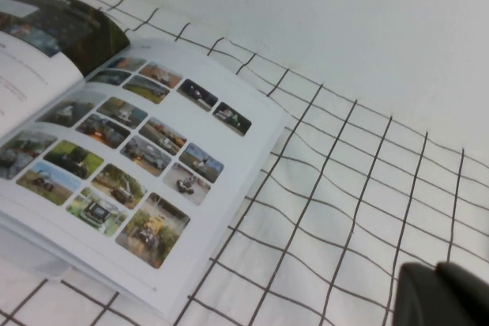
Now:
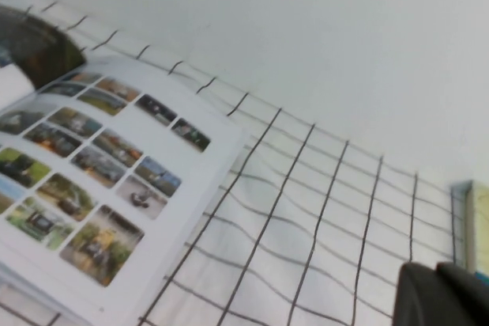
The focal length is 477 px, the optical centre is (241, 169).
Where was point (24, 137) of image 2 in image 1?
[77, 129]
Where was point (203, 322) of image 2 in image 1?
[246, 303]
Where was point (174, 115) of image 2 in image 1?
[215, 100]
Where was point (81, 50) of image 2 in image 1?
[124, 32]
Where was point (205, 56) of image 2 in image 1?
[245, 34]
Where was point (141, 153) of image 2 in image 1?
[184, 140]
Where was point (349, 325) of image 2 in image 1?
[385, 306]
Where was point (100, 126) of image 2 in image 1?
[146, 115]
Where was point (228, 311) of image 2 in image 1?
[269, 291]
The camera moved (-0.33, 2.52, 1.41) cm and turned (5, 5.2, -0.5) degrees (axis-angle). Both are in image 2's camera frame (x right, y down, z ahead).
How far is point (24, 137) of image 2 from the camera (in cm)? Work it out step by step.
In image 1: (77, 129)
Lens distortion: small
Without the rotation = (77, 129) rotated by (-5, -5.2, 0.5) degrees = (28, 168)
Shift in y = 168 − 137 = 31 px
Pixels from centre = 168 − 169 = -1 px
Depth = (focal length × move down − pixels from centre × move ahead) ÷ shift = (477 × 2.52 − (-1) × 1.41) ÷ 31 = (1202.04 − (-1.41)) ÷ 31 = 1203.45 ÷ 31 = 38.8 cm
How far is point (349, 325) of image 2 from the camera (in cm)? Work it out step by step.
In image 1: (385, 306)
Lens distortion: small
Without the rotation = (385, 306) rotated by (-5, -5.2, 0.5) degrees = (341, 350)
Shift in y = 350 − 325 = 25 px
Pixels from centre = 350 − 169 = 181 px
Depth = (focal length × move down − pixels from centre × move ahead) ÷ shift = (477 × 2.52 − 181 × 1.41) ÷ 25 = (1202.04 − 255.21) ÷ 25 = 946.83 ÷ 25 = 37.9 cm
